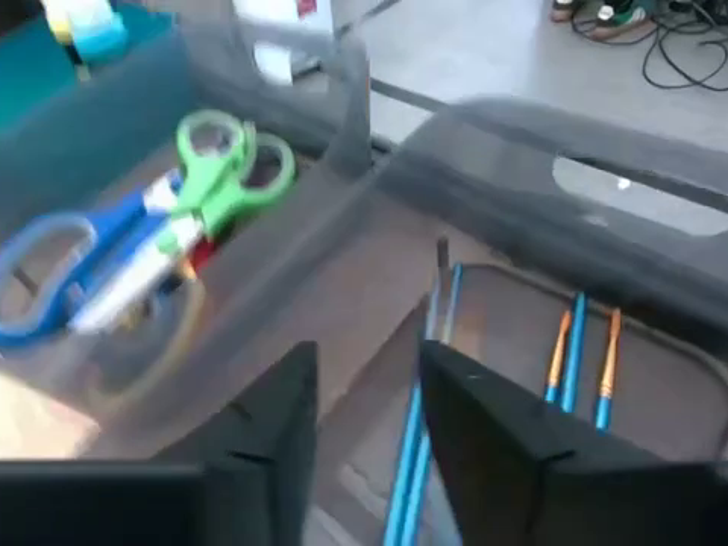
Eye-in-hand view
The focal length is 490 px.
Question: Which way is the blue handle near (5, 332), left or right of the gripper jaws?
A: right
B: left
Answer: B

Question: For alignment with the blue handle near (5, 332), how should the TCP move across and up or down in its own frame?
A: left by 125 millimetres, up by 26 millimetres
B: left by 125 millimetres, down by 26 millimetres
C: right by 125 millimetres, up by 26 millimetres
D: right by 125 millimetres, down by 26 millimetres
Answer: B

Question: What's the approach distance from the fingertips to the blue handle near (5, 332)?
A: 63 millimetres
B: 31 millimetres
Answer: A

